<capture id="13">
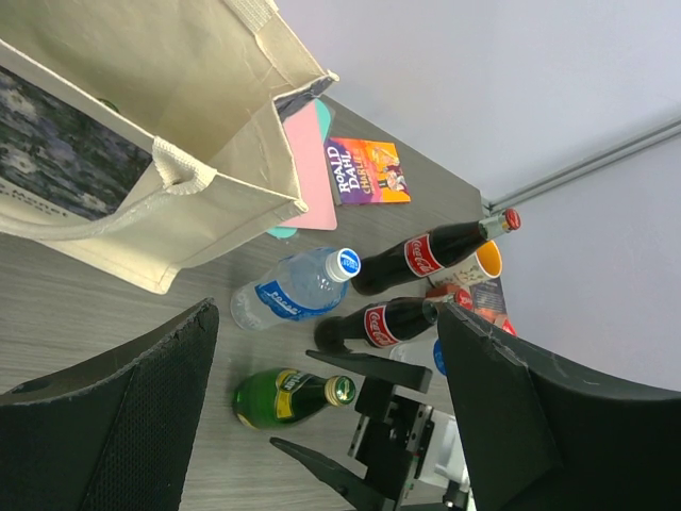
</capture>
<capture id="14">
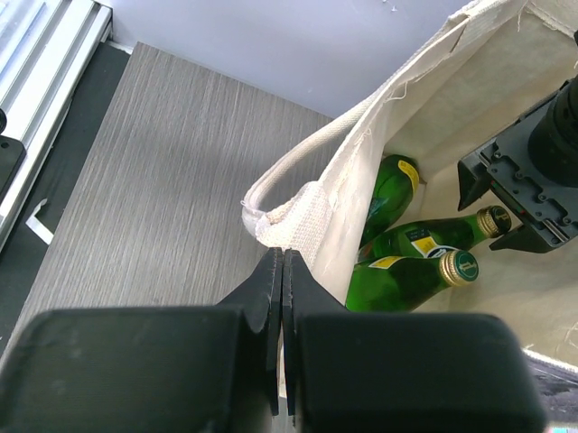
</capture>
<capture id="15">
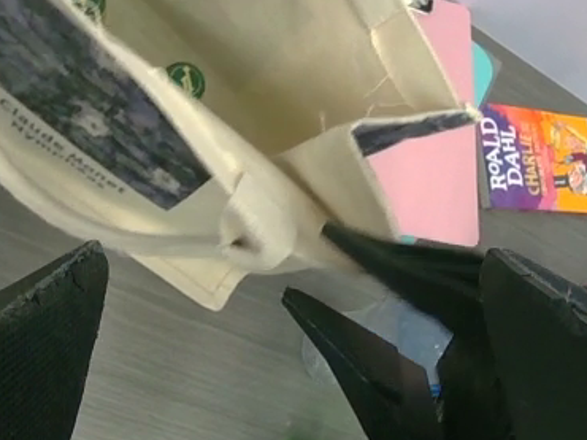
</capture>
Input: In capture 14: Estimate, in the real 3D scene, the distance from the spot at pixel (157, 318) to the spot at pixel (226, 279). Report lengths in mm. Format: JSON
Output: {"value_mm": 358}
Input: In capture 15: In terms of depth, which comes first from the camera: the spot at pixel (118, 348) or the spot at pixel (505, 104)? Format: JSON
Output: {"value": "spot at pixel (118, 348)"}
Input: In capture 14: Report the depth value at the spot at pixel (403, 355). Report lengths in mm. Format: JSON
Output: {"value_mm": 32}
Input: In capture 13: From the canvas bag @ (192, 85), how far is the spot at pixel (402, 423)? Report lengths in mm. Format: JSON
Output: {"value_mm": 362}
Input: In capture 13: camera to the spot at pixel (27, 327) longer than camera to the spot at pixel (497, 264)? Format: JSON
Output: {"value": false}
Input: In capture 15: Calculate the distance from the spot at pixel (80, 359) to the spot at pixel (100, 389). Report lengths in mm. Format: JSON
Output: {"value_mm": 375}
